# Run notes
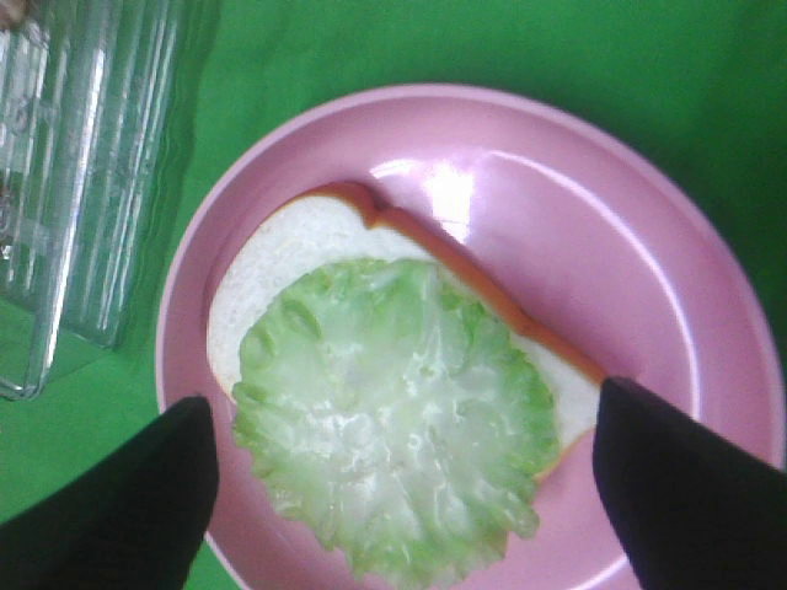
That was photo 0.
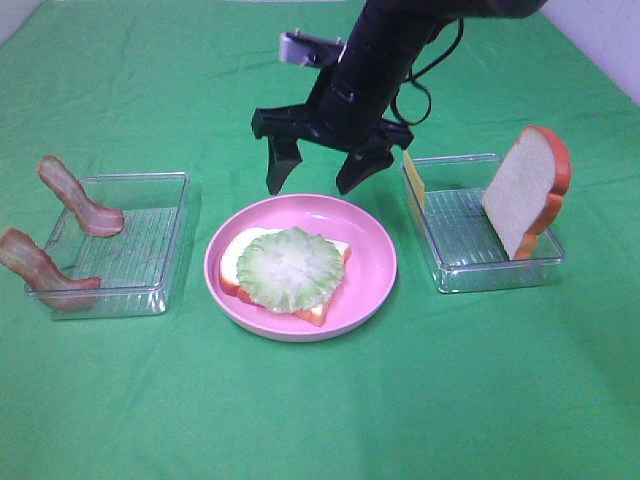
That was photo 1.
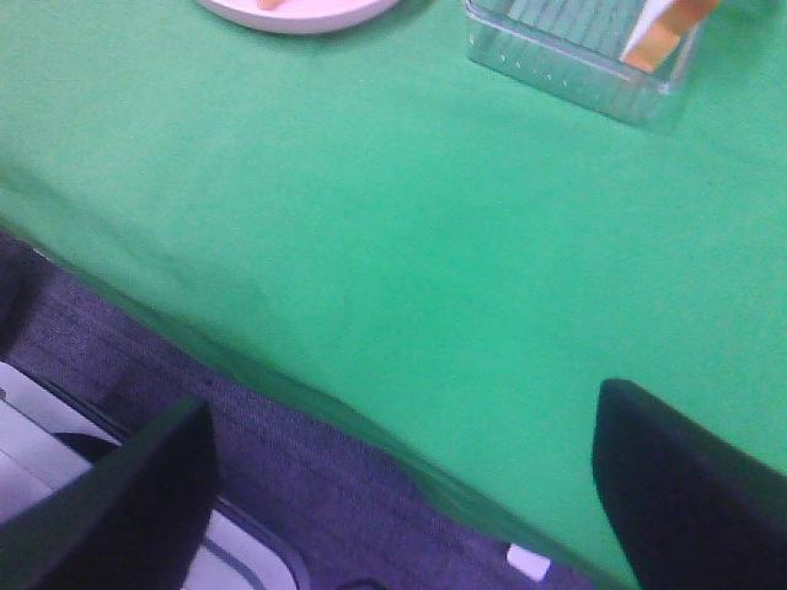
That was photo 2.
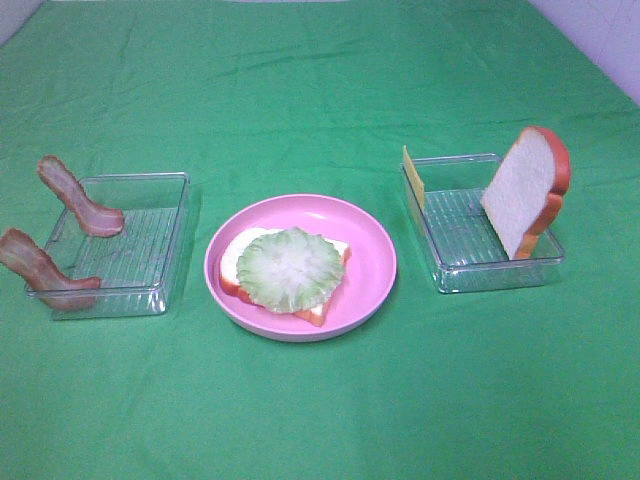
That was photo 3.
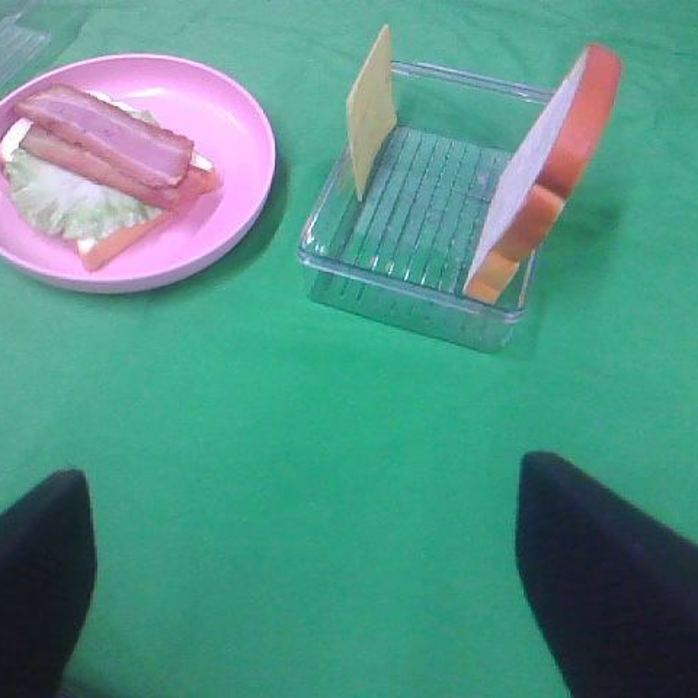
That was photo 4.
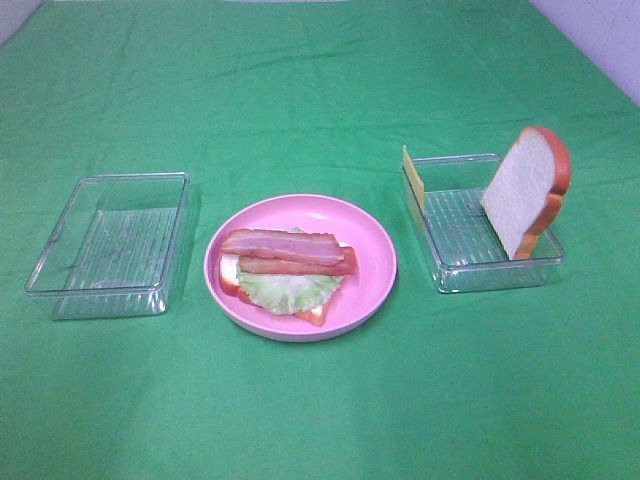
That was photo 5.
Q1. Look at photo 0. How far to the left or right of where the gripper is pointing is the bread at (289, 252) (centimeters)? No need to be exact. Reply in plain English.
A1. 4cm to the left to line up with the bread at (289, 252).

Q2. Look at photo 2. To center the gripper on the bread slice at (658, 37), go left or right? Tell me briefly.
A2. Right, that's it.

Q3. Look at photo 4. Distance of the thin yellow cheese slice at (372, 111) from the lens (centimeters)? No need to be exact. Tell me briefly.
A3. 49cm, roughly.

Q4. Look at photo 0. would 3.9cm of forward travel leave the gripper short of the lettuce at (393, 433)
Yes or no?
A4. Yes.

